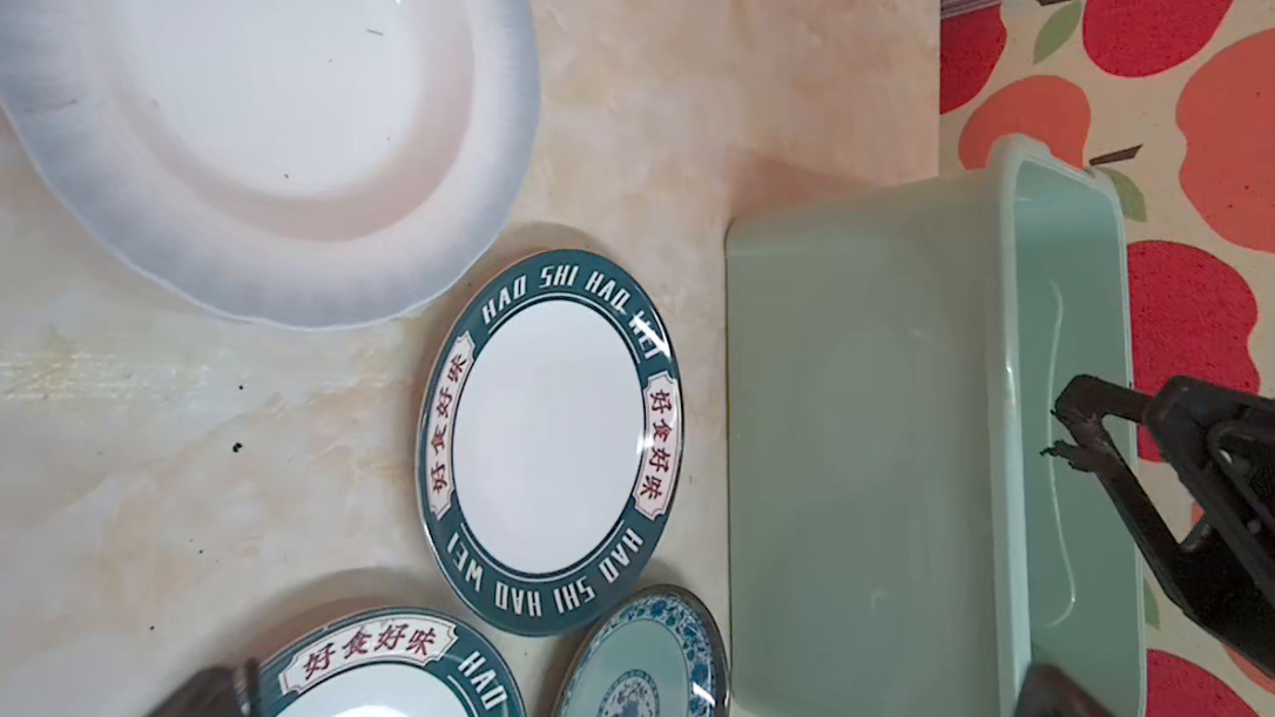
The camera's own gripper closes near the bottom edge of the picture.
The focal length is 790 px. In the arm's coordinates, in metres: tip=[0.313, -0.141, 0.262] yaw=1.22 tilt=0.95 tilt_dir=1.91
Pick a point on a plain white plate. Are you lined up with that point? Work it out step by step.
Plain white plate: pixel (251, 15)
Spot straight below the gripper: (83, 460)
Error right in the picture ~ 0.049 m
Error up in the picture ~ 0.159 m
Picture right, in the arm's axes = (cos(yaw), sin(yaw)) = (cos(1.22), sin(1.22)) = (0.344, 0.939)
Picture up, in the arm's axes = (-sin(yaw), cos(yaw)) = (-0.939, 0.344)
Move = error right * picture right + error up * picture up = 0.049 * (0.344, 0.939) + 0.159 * (-0.939, 0.344) = (-0.132, 0.101) m
New position = tip + move = (0.313, -0.141) + (-0.132, 0.101) = (0.181, -0.040) m
Length of the move = sqrt((-0.132)**2 + 0.101**2) = 0.166 m
Lined up (within 0.02 m)? 0.166 >= 0.02, so no
